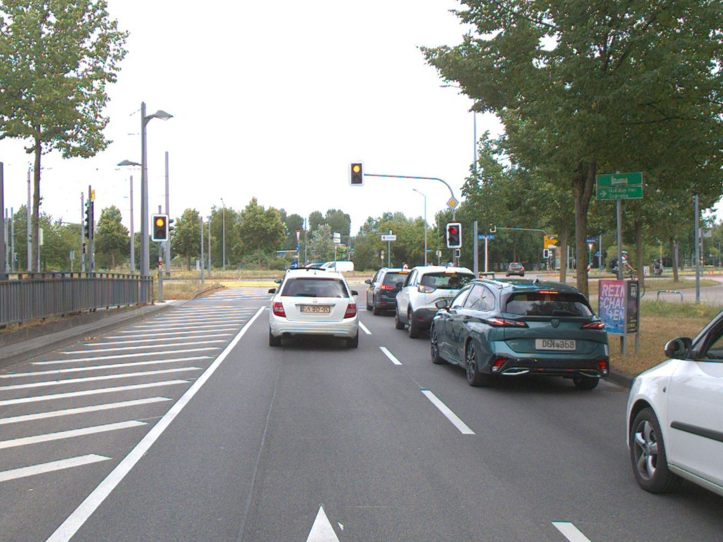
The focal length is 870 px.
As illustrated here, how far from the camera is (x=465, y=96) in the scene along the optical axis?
18851 millimetres

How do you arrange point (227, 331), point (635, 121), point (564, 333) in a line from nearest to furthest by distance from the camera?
point (564, 333) → point (635, 121) → point (227, 331)

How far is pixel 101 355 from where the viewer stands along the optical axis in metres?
14.6

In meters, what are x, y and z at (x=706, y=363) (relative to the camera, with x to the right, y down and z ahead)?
(2.25, 0.58, 5.78)

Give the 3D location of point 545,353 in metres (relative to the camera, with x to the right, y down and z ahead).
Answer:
(2.38, 1.01, 11.35)

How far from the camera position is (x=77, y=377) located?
467 inches

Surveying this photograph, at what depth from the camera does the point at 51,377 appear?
462 inches

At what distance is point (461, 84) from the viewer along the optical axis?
60.0 feet

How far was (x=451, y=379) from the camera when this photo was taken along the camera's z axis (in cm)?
1281

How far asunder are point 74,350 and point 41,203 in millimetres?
4344

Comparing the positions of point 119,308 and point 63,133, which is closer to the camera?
point 63,133

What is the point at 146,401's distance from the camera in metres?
9.93

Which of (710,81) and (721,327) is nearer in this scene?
(721,327)

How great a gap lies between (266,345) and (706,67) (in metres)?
9.58

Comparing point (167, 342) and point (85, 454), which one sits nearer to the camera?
point (85, 454)

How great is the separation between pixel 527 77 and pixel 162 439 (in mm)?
11815

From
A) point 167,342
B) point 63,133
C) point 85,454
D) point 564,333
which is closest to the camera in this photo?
point 85,454

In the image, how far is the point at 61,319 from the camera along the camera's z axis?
1807 cm

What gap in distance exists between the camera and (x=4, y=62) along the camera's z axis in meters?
16.4

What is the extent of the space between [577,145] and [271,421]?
9.95m

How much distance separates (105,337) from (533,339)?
10.1 m

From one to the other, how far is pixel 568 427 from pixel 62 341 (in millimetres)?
10118

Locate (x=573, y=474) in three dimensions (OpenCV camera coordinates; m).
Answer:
(1.63, 1.50, 6.78)
